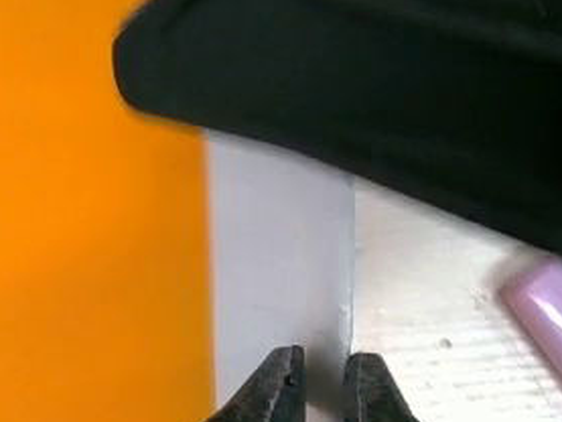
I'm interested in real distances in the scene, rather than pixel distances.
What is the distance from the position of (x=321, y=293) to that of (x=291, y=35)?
0.064m

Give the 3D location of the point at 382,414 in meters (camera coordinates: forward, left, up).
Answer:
(0.105, -0.014, -0.027)

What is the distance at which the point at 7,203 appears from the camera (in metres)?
0.235

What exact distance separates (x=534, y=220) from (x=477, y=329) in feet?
0.644

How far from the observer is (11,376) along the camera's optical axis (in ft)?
0.789

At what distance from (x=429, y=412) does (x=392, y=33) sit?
8.26 inches

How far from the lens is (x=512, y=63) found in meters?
0.094

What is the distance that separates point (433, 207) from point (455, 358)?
0.630 ft

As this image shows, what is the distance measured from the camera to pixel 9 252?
23.6cm

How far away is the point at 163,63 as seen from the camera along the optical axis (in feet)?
0.379

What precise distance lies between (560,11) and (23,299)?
0.615 ft

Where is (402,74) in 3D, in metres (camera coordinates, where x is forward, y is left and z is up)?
(0.101, -0.016, 0.017)

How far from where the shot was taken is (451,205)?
0.102 metres

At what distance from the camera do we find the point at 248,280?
6.53 inches

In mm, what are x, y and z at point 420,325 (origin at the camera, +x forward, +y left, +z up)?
(283, -51, -41)

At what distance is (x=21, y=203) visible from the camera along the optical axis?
0.765 feet

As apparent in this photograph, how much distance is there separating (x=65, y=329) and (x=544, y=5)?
0.180 metres

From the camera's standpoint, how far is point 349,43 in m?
0.103
